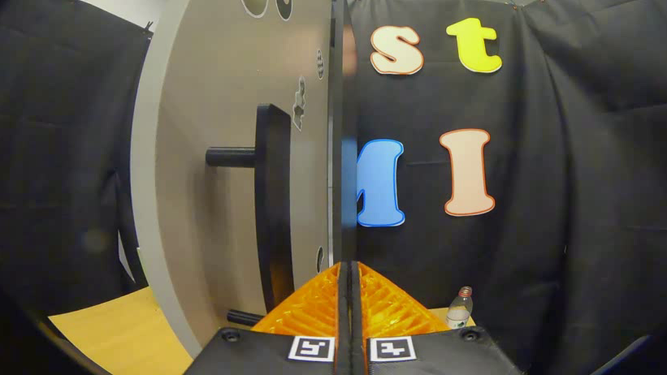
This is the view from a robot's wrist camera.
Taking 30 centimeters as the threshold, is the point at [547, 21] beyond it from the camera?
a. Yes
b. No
a.
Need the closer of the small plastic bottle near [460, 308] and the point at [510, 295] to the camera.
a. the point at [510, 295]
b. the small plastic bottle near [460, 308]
b.
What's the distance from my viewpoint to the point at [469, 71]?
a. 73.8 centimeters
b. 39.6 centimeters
a.
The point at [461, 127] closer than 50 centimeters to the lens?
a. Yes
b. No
b.
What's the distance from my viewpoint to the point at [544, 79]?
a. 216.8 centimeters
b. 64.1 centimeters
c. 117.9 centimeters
b.
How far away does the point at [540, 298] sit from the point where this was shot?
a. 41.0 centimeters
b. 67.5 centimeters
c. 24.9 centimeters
b.
